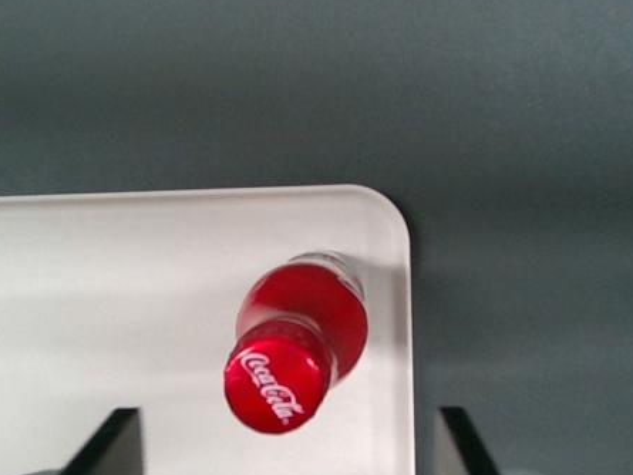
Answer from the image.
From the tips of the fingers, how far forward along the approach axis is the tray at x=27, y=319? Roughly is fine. Still 17 centimeters.
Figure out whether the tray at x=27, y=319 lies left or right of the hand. Confirmed: left.
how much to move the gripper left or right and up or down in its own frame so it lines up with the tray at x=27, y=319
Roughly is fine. The gripper should go 17 centimeters to the left and 2 centimeters down.
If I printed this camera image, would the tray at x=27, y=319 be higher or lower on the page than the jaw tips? The tray at x=27, y=319 is higher in the camera image.
